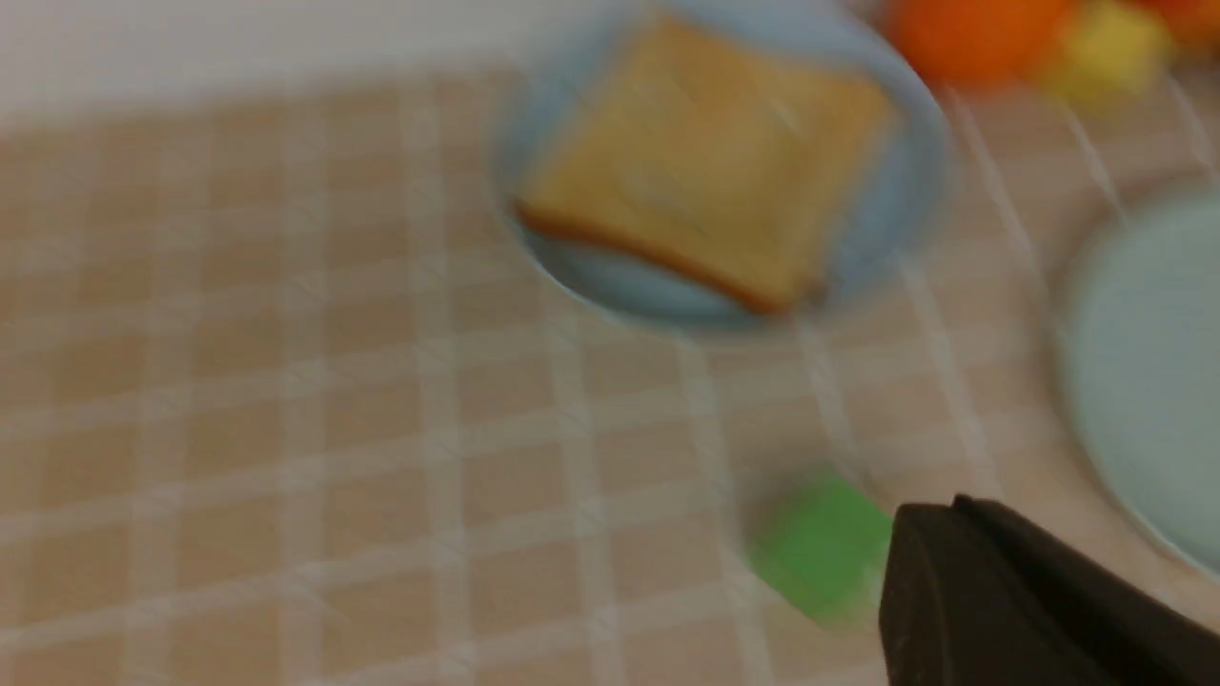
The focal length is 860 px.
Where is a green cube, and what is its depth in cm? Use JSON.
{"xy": [820, 548], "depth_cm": 28.8}
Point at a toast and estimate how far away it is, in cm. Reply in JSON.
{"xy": [706, 162], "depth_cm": 37.8}
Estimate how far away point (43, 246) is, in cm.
38.5
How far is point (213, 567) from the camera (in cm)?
31.1
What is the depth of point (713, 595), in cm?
30.9
